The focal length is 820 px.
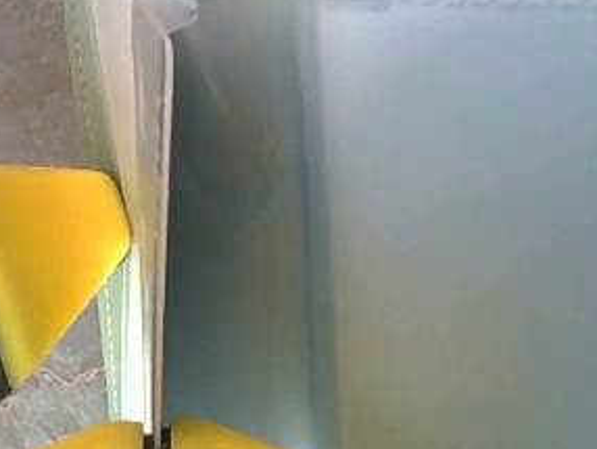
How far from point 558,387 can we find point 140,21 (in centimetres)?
7.9

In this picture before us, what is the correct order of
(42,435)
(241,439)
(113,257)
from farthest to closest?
1. (42,435)
2. (113,257)
3. (241,439)

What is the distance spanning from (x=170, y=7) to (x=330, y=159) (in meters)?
0.037

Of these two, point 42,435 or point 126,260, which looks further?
point 42,435

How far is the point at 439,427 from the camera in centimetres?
10.5

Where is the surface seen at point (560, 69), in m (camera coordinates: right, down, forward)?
(0.025, -0.015, 0.084)

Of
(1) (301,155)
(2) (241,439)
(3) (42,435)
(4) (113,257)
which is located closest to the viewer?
(2) (241,439)

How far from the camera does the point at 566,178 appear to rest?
0.086m

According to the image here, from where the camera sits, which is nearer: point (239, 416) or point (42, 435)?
point (239, 416)

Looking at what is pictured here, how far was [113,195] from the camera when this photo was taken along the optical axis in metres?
0.144

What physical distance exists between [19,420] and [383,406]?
0.481 feet

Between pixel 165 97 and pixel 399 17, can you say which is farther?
pixel 165 97

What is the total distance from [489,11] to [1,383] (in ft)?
0.280

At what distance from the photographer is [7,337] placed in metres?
0.119

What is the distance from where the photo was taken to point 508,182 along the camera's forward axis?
9.0 cm

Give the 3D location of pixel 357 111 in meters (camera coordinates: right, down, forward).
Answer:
(0.007, -0.014, 0.099)

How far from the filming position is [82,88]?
15.1 cm

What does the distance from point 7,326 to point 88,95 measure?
5.1cm

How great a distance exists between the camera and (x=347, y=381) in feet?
0.367

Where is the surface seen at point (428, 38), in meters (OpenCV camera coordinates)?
(0.014, -0.020, 0.091)

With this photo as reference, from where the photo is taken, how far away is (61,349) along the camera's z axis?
0.627 feet

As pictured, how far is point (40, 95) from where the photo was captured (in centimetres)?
16.4

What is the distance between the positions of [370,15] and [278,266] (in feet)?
0.123
